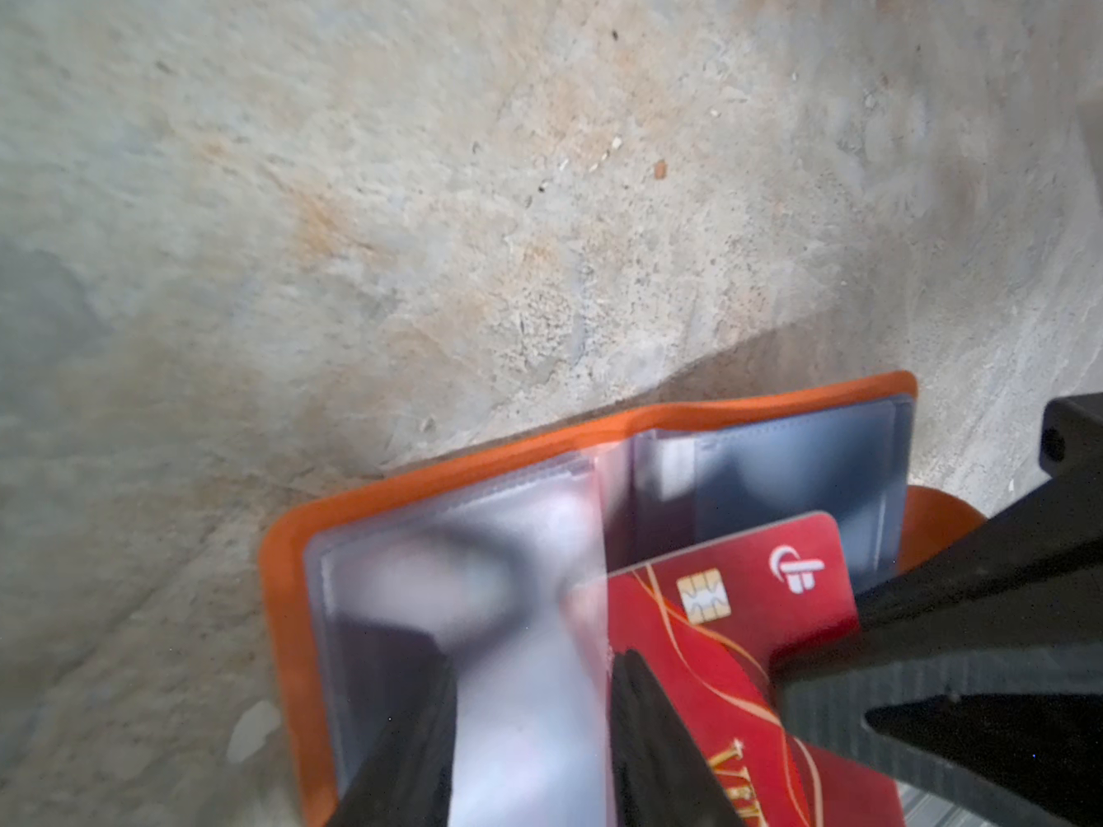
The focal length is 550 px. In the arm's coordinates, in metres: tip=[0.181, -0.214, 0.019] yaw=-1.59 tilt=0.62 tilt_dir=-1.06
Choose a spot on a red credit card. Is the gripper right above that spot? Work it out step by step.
Red credit card: at (748, 595)
Spot straight below the gripper: (494, 648)
Offset right in the picture ≈ 0.048 m
Offset up in the picture ≈ 0.004 m
Picture right, in the arm's axes = (cos(yaw), sin(yaw)) = (cos(-1.59), sin(-1.59)) = (-0.019, -1.000)
Picture up, in the arm's axes = (-sin(yaw), cos(yaw)) = (1.000, -0.019)
Move = offset right × picture right + offset up × picture up = 0.048 × (-0.019, -1.000) + 0.004 × (1.000, -0.019) = (0.003, -0.048) m
New position = tip + move = (0.181, -0.214) + (0.003, -0.048) = (0.184, -0.262) m
Distance to move = √(0.003² + (-0.048)²) = 0.048 m
Lined up (within 0.02 m)? 0.048 ≥ 0.02, so no
